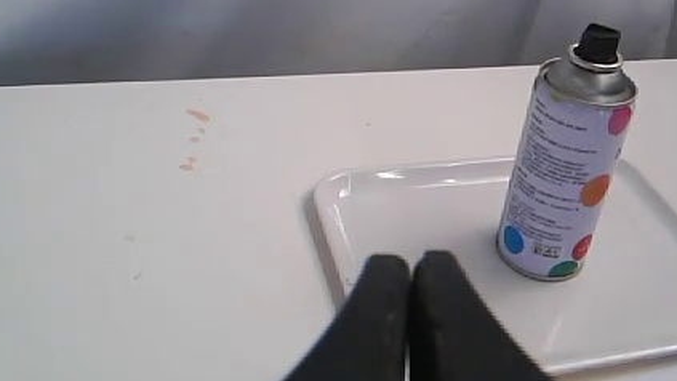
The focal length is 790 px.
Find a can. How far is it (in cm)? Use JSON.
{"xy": [567, 175], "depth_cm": 48.6}
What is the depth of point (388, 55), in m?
0.940
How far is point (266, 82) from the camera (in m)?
0.730
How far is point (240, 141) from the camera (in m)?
0.640
